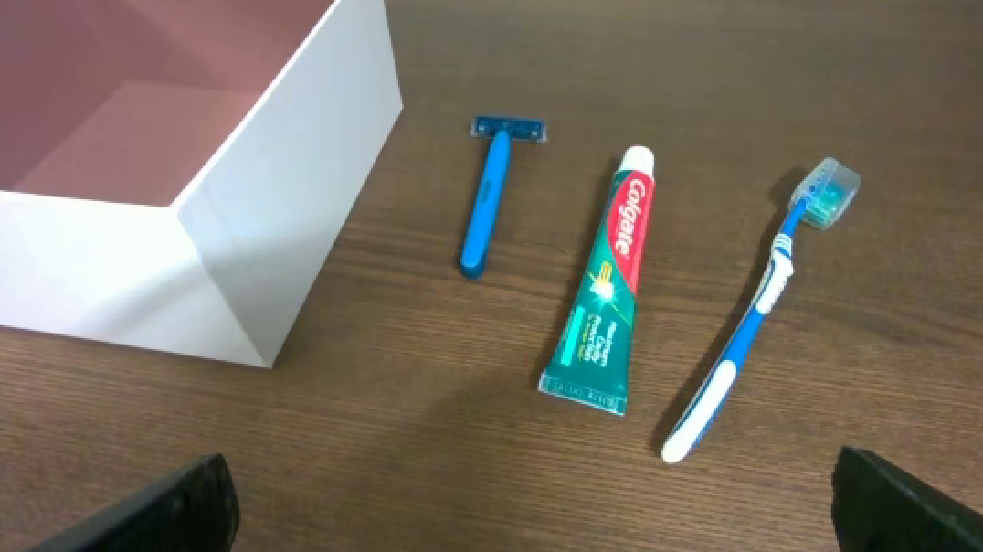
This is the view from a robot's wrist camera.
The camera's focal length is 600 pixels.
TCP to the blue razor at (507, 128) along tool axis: 27.1 cm
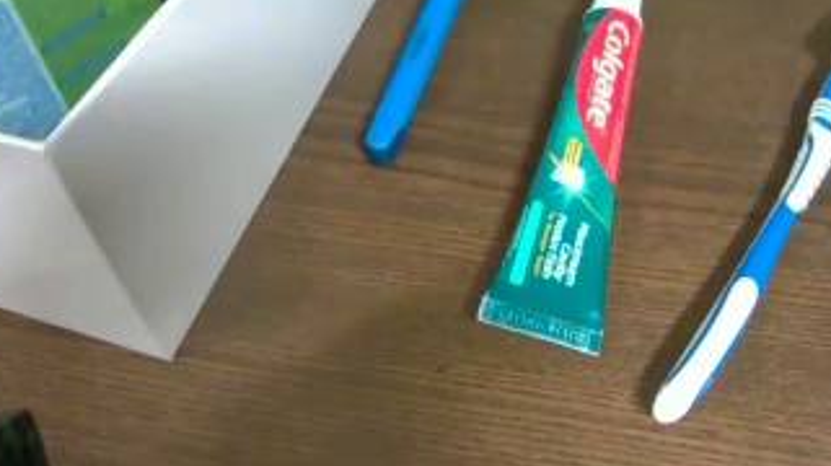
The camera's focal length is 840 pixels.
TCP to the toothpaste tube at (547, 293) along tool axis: 12.6 cm
